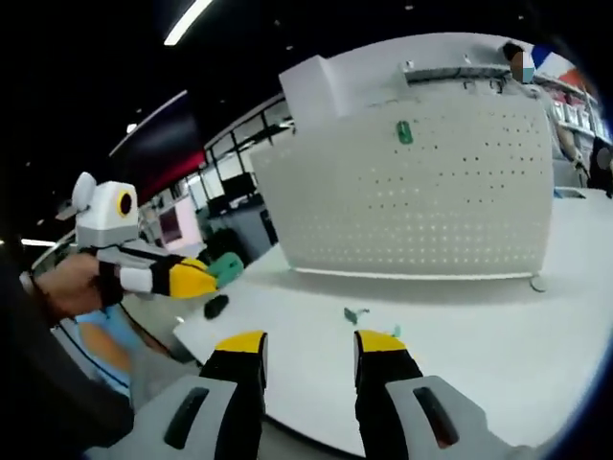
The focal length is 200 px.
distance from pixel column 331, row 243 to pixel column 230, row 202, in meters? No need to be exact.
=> 2.80 meters
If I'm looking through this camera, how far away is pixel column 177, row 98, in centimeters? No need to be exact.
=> 52 centimeters
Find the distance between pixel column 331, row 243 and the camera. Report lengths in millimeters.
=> 507 millimeters
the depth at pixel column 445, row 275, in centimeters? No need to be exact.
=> 38 centimeters
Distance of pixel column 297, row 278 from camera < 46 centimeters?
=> no
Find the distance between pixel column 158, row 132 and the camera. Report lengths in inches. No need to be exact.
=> 22 inches
